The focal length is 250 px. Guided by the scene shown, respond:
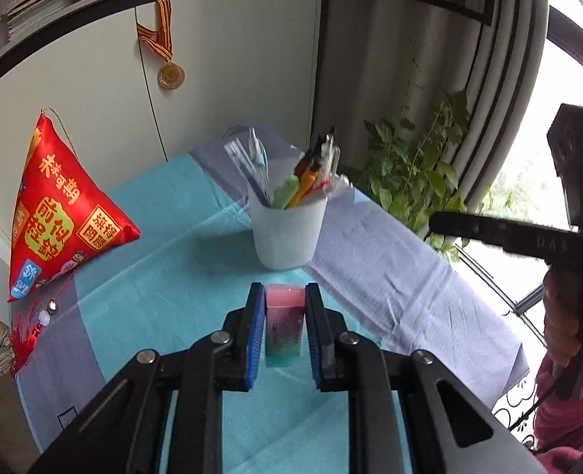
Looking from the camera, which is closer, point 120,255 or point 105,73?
point 120,255

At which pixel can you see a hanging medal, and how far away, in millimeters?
(171, 76), 409 millimeters

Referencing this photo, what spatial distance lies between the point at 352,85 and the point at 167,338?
2.705 ft

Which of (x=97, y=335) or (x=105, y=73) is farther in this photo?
(x=105, y=73)

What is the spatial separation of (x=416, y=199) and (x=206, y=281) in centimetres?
54.4

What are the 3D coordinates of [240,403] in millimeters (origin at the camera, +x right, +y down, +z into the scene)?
(-43, 143, 172)

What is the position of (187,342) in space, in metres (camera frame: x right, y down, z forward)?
(-0.098, 0.101, 0.203)

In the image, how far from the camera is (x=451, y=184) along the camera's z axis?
51.0 centimetres

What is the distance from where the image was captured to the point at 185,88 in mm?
466

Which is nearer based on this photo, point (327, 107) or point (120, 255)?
point (120, 255)

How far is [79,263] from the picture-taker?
0.218 metres

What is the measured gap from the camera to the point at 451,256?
480mm

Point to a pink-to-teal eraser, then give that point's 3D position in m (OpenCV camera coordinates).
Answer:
(283,330), at (-0.004, 0.048, 0.119)

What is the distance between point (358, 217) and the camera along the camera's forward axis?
1.022ft

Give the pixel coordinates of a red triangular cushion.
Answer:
[57,212]

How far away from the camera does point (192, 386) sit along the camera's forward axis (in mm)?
54

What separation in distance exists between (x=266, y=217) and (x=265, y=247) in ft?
0.148

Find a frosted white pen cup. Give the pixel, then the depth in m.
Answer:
(287, 234), 0.211 m

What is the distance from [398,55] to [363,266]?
2.029 feet

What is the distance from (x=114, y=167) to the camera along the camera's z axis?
0.463m

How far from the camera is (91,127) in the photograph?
360 millimetres
